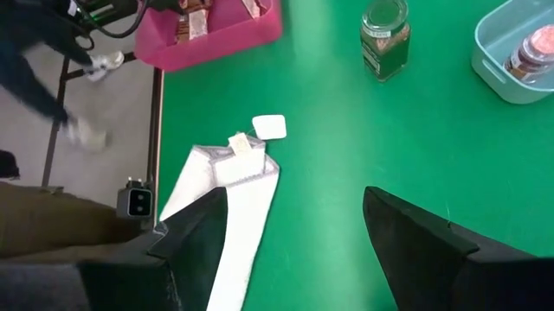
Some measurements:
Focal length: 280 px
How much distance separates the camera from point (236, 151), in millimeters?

It's about 404 millimeters away.

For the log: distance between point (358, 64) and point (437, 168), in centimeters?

Around 17.6 centimeters.

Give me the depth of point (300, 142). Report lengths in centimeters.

It's roughly 40.4 centimeters from the lens.

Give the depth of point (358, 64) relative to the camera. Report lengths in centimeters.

The depth is 40.2 centimeters.

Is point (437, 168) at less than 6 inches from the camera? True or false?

false

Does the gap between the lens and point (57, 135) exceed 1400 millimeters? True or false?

true

